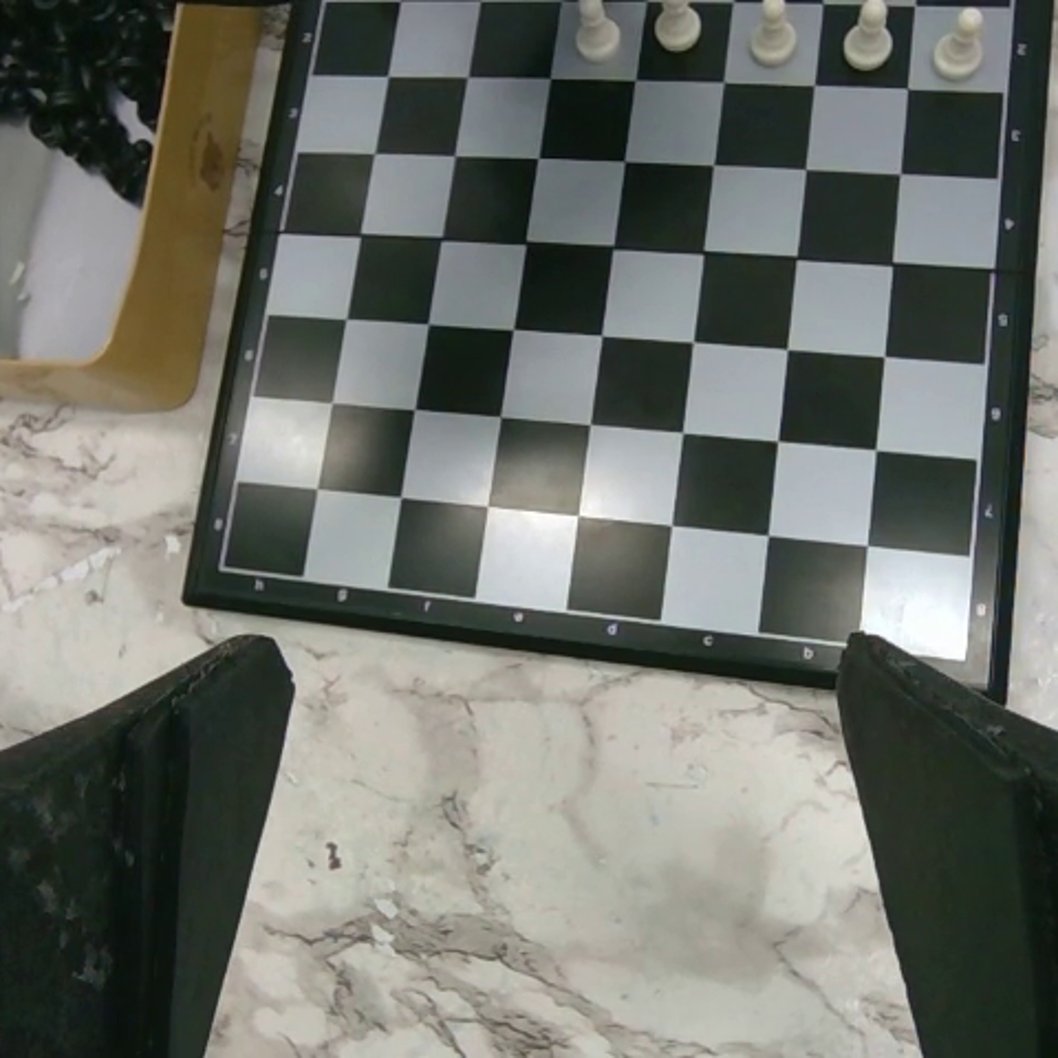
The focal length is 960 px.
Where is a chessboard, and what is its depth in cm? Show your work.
Pixel: (622, 413)
Edges: (238, 297), (1027, 349)
Size in pixels = √((1027 − 238)² + (349 − 297)²) = 791 px
Physical size ≈ 27.9 cm
Distance from the camera = focal length × physical size / size in pixels = 960 × 27.9 / 791 = 33.9 cm
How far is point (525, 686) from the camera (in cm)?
33.6
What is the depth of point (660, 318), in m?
0.330
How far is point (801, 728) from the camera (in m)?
0.319
